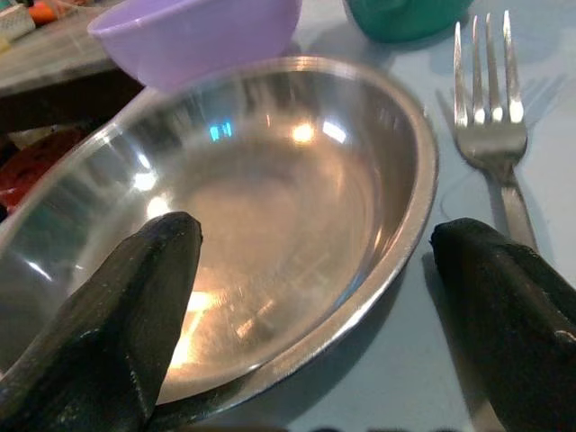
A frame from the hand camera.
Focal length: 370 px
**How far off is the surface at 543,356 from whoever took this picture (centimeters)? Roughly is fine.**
About 6 cm.

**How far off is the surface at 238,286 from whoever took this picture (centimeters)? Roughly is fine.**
About 13 cm.

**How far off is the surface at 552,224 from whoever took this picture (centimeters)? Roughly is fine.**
About 10 cm.

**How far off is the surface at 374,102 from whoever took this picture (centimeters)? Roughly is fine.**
About 13 cm.

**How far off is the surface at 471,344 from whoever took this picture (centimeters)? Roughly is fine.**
About 8 cm.

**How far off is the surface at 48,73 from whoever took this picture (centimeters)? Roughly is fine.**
About 53 cm.

